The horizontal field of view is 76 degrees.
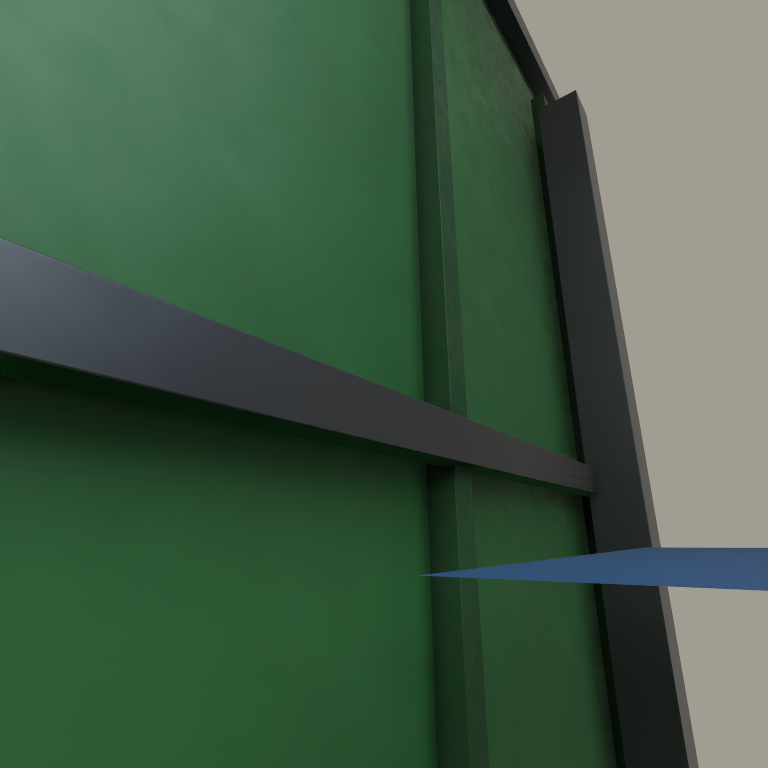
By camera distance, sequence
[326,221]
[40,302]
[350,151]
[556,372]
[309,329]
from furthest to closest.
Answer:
[556,372], [350,151], [326,221], [309,329], [40,302]

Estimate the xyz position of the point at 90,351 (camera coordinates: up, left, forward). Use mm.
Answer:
(21, 192, 317)

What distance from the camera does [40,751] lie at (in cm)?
31.7

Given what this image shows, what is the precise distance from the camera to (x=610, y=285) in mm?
1414

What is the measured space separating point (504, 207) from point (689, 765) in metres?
1.384

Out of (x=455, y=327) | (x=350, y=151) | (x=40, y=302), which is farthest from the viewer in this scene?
(x=455, y=327)

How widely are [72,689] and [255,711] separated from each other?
172 millimetres

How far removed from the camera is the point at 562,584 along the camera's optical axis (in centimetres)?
115.7

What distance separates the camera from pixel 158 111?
0.485m

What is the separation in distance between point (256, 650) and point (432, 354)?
0.503m

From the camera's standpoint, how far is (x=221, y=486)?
18.22 inches

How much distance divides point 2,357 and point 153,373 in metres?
0.087

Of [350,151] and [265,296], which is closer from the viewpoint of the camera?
[265,296]

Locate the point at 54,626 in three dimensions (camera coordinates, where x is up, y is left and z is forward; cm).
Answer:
(-16.8, 22.8, 33.6)

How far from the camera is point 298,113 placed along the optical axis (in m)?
0.670

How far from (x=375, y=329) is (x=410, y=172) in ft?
1.237

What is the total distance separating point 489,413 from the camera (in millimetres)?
1001

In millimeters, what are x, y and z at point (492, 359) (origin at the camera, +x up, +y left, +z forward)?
(54, -239, 1069)

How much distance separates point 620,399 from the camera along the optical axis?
4.250 feet

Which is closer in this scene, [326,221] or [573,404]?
[326,221]

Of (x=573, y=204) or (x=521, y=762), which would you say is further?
(x=573, y=204)

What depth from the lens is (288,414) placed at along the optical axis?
44.8 cm

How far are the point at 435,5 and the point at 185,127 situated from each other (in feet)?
2.757
